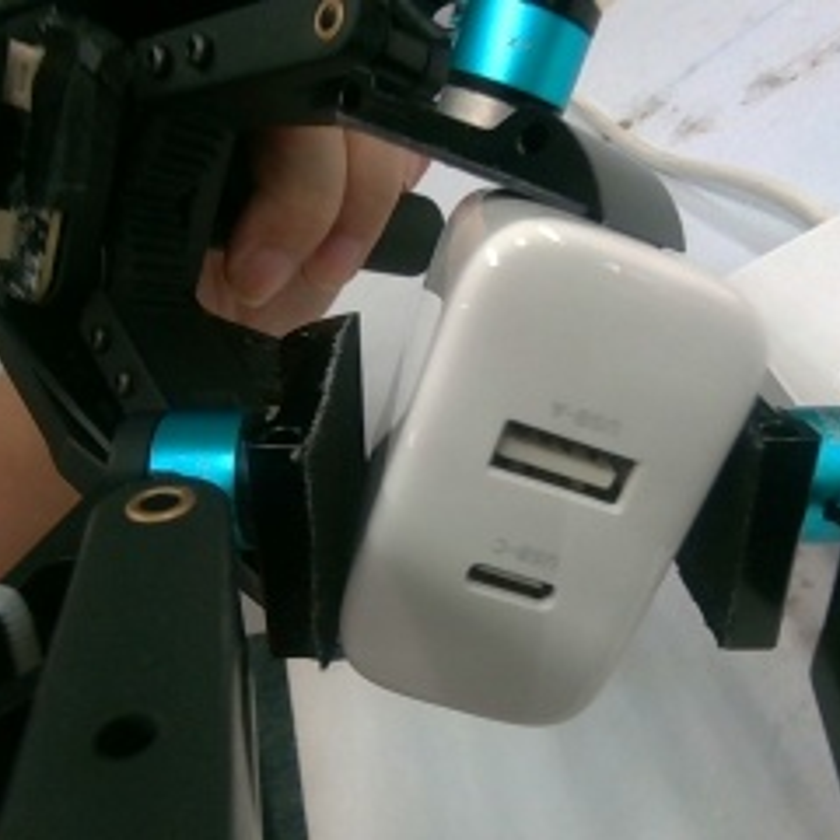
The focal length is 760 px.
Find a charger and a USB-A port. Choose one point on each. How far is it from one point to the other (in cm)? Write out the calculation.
Charger: at (586, 358), depth: about 7.8 cm
USB-A port: at (540, 456), depth: about 8.1 cm
Difference in the image plane: about 1.1 cm
Depth difference = 8.1 - 7.8 = 0.3 cm
Straight-line distance = sqrt(difference in the image plane^2 + depth difference^2) = sqrt(1.1^2 + 0.3^2) = 1.1 cm
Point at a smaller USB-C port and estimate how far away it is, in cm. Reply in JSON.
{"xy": [484, 575], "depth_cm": 9.0}
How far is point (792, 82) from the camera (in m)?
0.318
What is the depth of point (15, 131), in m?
0.131
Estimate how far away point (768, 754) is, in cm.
16.5
